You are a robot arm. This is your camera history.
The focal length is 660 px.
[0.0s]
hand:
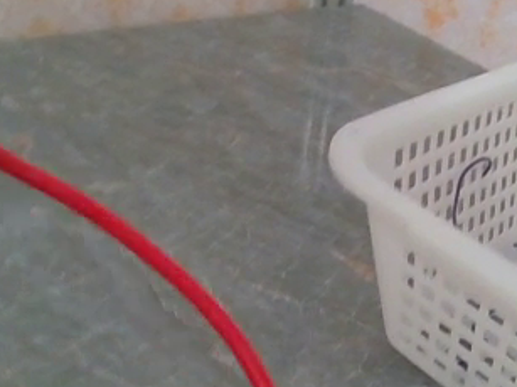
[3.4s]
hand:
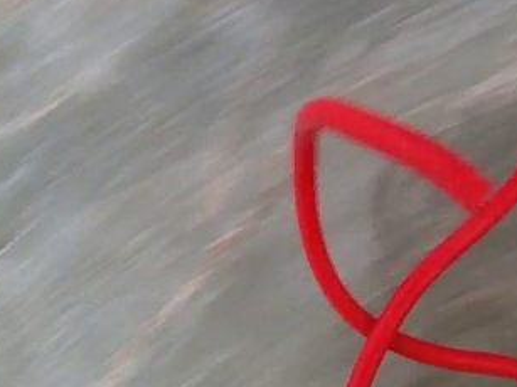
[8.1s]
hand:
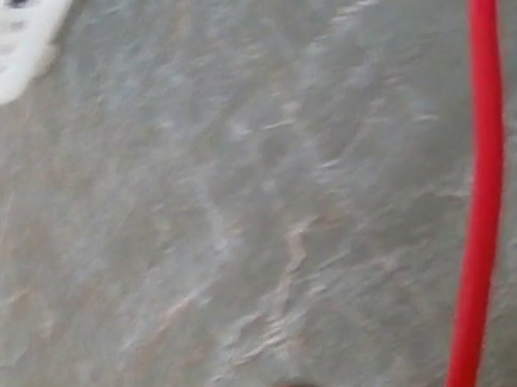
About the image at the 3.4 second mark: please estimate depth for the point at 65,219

126 mm

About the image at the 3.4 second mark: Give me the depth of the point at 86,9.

123 mm

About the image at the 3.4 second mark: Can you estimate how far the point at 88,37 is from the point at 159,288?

46 mm

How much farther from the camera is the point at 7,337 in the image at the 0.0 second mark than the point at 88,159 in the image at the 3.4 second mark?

182 mm

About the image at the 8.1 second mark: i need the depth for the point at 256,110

136 mm

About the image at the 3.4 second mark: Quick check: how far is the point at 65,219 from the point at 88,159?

12 mm

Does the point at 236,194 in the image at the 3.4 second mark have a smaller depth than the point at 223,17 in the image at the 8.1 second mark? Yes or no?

Yes

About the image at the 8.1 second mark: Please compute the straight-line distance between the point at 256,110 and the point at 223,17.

23 mm

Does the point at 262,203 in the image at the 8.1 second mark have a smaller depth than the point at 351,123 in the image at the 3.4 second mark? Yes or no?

No

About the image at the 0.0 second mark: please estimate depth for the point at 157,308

327 mm

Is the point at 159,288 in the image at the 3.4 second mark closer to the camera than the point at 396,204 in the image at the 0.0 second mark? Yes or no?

Yes

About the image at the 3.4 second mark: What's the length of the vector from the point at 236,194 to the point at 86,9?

43 mm

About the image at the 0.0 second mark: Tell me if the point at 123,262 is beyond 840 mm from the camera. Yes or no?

No

